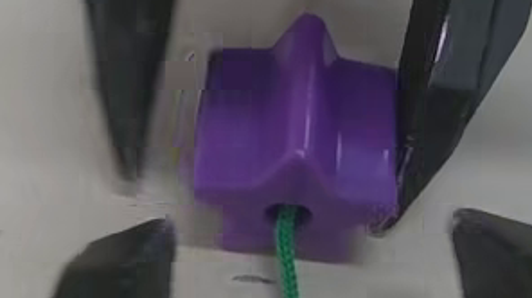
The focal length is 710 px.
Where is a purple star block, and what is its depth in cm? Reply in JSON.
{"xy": [297, 155], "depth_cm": 10.1}
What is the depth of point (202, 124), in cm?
11.2
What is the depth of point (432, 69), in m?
0.109
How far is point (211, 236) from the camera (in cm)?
12.3
